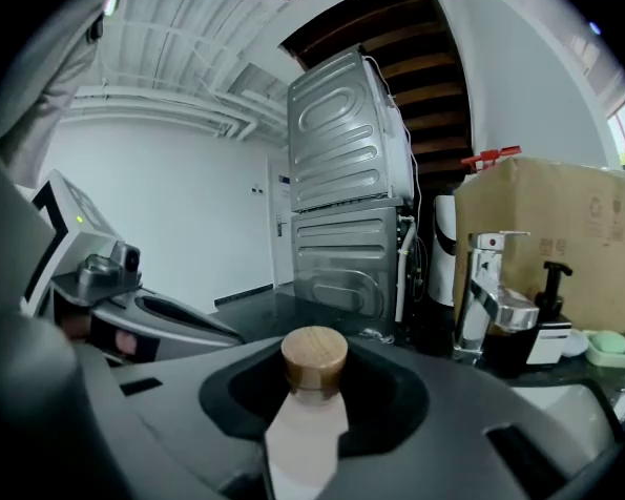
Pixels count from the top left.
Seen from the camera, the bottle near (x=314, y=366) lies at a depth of 2.5 inches.
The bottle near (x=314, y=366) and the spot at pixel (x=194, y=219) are 80.9 inches apart.
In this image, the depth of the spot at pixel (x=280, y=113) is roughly 63.2 inches.
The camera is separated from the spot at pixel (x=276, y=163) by 94.7 inches.
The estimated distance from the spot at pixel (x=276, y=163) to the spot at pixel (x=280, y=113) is 33.9 inches.
